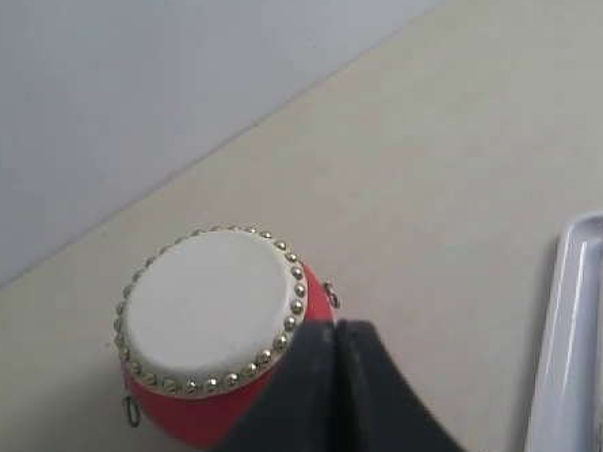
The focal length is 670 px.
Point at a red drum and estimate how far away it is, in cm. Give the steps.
Position in the image: (212, 310)
Edge pixels: (133, 403), (282, 243)
Apparent span = sqrt((282 - 133)^2 + (403 - 243)^2) = 219 px
Physical span ≈ 13.7 cm
Distance = focal length * physical span / apparent span = 670 * 13.7 / 219 = 41.9 cm
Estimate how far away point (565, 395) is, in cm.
44.7
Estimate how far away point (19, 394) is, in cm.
52.8
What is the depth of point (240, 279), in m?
0.427
